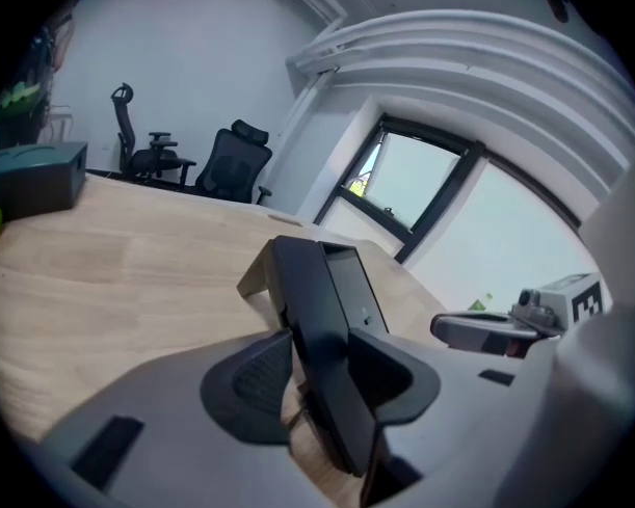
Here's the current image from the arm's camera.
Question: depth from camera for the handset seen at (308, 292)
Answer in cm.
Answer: 10.5 cm

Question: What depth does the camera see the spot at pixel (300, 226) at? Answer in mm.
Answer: 463 mm

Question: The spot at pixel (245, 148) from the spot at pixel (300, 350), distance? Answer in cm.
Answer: 153.1 cm

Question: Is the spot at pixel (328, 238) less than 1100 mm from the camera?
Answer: yep

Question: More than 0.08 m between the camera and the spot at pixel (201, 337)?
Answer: yep

